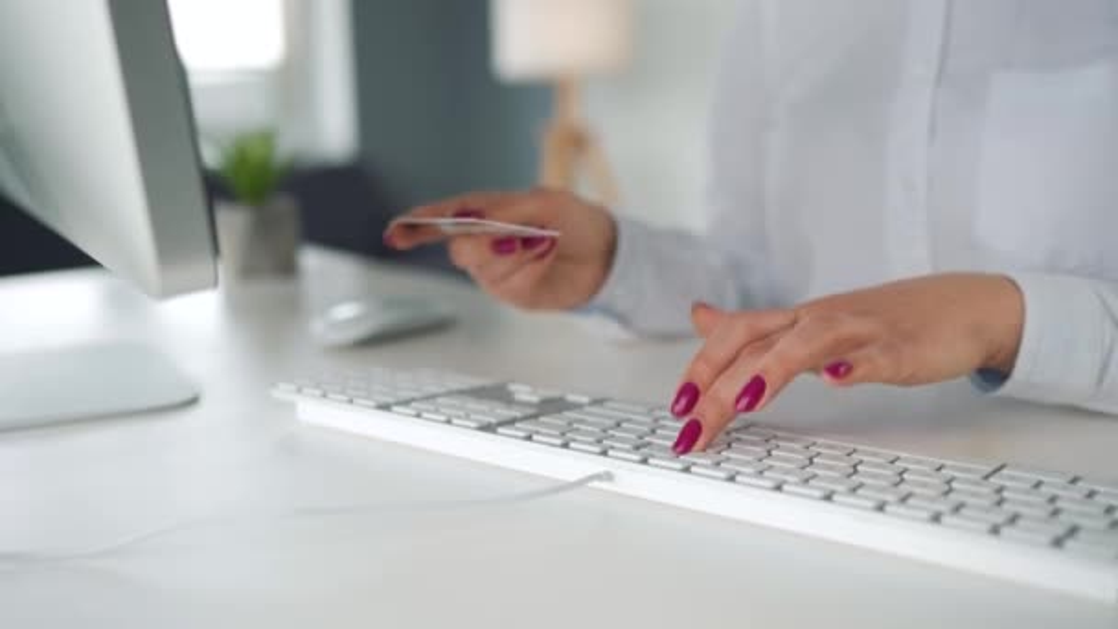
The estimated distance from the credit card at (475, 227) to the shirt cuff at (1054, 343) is 0.309 metres.
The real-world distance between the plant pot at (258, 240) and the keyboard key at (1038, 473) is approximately 0.747 metres.
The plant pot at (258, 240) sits 1.333 metres from the camera.
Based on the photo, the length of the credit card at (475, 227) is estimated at 0.089 metres.
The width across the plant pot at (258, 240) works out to 0.062 metres.
